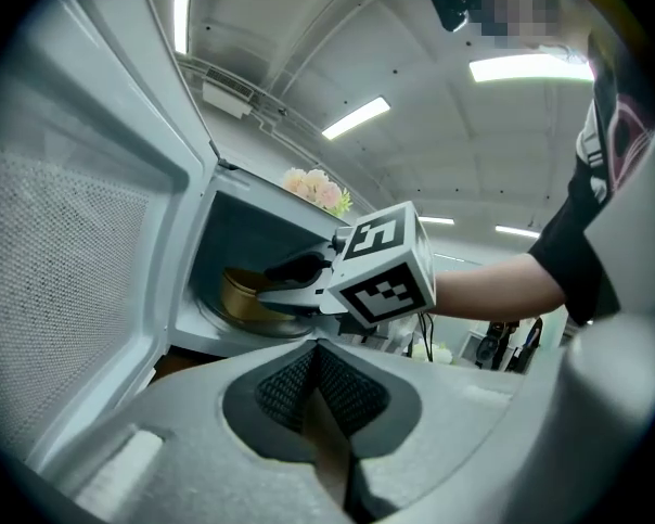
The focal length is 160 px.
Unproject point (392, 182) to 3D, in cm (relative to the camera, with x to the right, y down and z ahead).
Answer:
(178.0, -216.5, 408.2)

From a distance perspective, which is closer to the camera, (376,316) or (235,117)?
(376,316)

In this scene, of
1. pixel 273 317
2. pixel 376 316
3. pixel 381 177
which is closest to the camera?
pixel 376 316

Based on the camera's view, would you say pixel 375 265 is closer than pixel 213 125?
Yes

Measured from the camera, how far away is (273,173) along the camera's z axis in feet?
9.884

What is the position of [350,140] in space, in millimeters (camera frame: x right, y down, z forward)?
(538, -2701, 3132)

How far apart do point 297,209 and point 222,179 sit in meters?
0.095

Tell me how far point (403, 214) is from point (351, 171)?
408.9cm

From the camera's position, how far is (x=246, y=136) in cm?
251.7

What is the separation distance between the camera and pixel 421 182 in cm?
357.4

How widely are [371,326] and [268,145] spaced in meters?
3.797

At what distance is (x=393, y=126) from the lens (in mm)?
2402

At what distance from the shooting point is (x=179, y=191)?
0.320 ft

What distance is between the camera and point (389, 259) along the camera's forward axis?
0.097m

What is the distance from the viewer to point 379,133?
2.706 m

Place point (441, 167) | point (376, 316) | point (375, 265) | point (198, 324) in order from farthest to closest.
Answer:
point (441, 167) > point (198, 324) > point (376, 316) > point (375, 265)

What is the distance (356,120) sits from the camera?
1.824 m

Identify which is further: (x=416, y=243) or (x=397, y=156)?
(x=397, y=156)

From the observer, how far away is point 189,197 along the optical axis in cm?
11.0

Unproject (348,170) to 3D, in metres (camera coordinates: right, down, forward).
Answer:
(0.509, -2.142, 3.541)

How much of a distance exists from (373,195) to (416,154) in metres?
1.507

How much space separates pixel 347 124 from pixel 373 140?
133.4 cm

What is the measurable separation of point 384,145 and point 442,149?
46.84 inches
